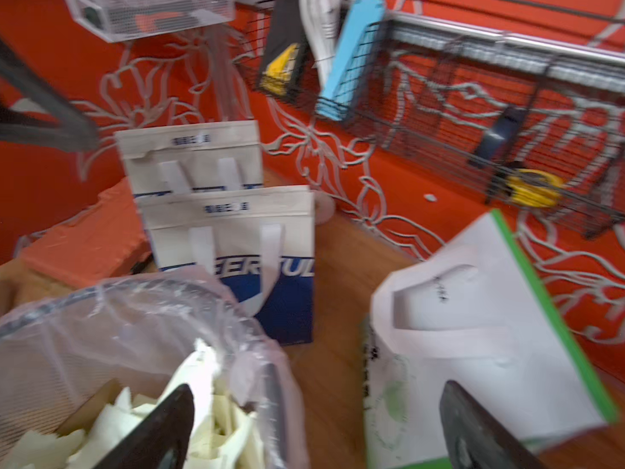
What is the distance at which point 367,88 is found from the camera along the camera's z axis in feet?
1.599

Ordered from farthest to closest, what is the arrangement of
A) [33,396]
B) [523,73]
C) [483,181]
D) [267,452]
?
[523,73] → [483,181] → [33,396] → [267,452]

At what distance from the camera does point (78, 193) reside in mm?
677

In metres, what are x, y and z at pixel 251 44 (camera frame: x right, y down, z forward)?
(-0.144, -0.425, 0.691)

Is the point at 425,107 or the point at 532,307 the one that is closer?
the point at 532,307

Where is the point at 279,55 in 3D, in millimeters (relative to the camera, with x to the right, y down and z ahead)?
(-55, -282, 486)

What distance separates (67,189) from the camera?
2.157 feet

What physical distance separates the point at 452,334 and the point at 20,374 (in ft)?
1.183

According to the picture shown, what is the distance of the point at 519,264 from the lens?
26.4 centimetres

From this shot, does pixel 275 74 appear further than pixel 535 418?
Yes

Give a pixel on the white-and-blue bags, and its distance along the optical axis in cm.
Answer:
(237, 250), 37.5 cm

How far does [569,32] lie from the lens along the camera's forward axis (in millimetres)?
328

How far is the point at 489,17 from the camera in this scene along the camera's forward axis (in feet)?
1.218

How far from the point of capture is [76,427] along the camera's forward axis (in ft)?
0.882

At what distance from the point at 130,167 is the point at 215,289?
291 millimetres

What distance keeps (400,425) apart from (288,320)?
194mm

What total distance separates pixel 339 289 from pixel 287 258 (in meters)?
0.222

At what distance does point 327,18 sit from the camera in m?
0.414
